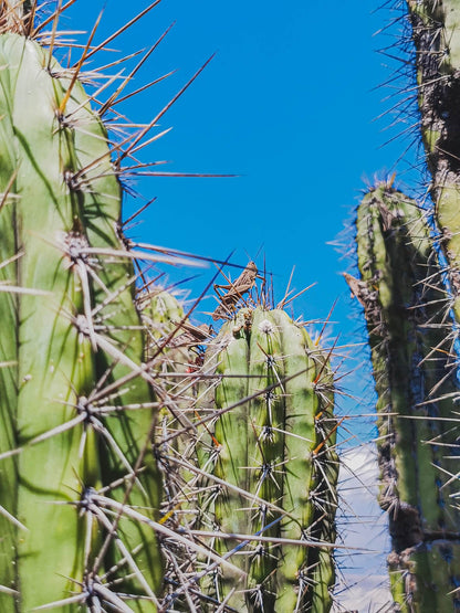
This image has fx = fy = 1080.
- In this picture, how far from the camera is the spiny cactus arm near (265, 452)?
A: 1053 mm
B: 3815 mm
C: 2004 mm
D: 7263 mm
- A
